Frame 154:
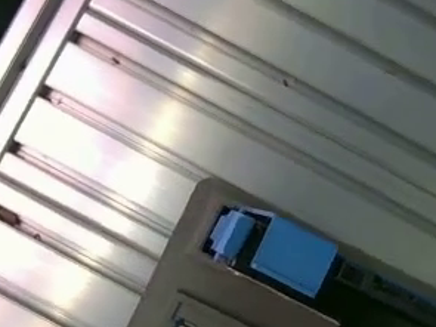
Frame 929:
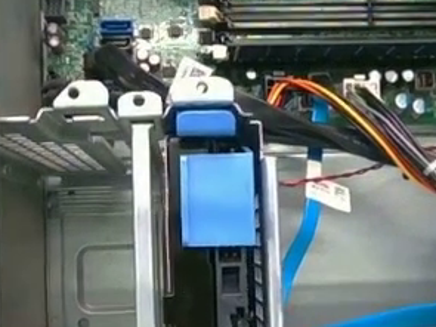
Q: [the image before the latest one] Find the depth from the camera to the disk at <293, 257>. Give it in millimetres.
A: It's roughly 207 millimetres from the lens.
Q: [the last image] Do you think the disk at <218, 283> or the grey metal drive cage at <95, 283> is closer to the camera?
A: That's the disk.
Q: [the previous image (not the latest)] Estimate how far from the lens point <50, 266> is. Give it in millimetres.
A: About 362 millimetres.
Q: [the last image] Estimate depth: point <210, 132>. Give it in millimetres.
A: Close to 165 millimetres.
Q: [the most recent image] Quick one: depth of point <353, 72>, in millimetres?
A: It's 310 millimetres away.
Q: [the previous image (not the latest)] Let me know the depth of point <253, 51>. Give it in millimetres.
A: I'd estimate 381 millimetres.
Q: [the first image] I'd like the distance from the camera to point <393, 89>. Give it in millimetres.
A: The camera is 380 millimetres from point <393, 89>.
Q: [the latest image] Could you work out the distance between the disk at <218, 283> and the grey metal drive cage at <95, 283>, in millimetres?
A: It comes to 161 millimetres.
